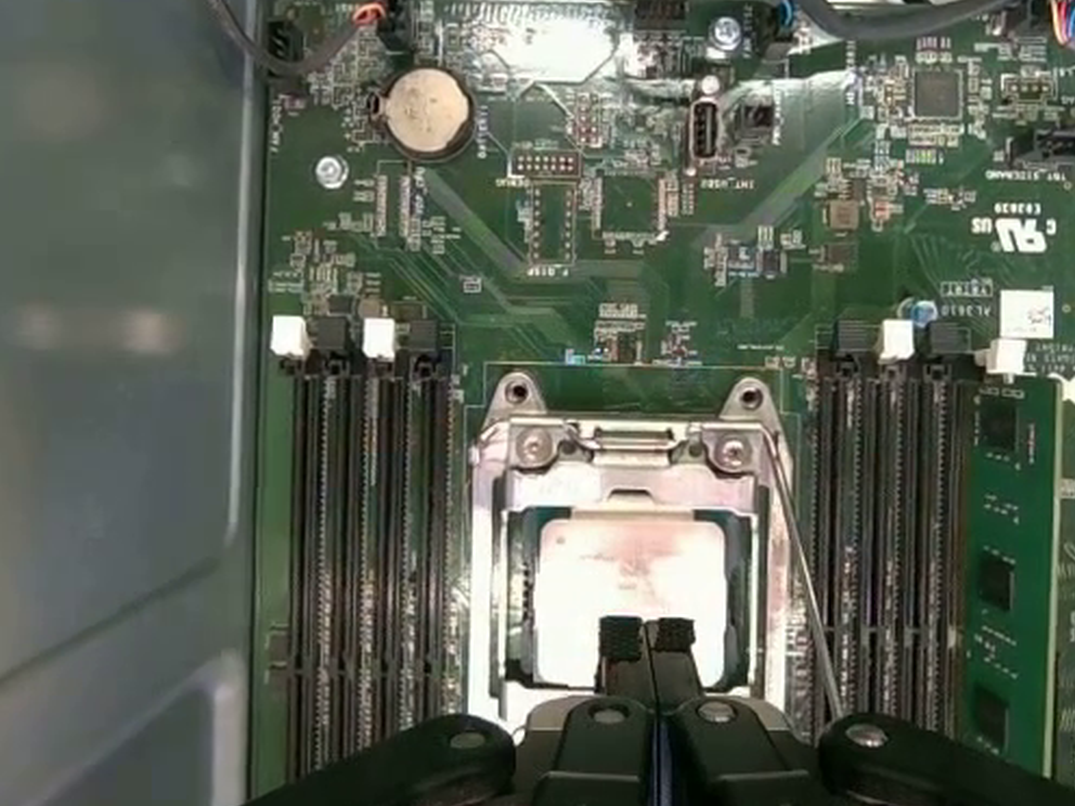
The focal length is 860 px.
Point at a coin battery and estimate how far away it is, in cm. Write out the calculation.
Location: (430, 115)
Endpoints: (393, 140), (461, 82)
Span in pixels = sqrt((461 - 393)**2 + (140 - 82)**2) = 89 px
Actual span ~ 2.1 cm
Depth = focal length * actual span / span in pixels = 860 * 2.1 / 89 = 20.3 cm
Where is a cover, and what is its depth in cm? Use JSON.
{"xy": [625, 443], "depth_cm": 20.0}
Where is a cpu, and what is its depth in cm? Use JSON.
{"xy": [616, 566], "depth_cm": 19.7}
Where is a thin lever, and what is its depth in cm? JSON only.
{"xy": [802, 553], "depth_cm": 20.3}
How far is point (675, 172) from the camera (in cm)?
20.7
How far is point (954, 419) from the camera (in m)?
0.20
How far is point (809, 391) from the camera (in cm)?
20.5
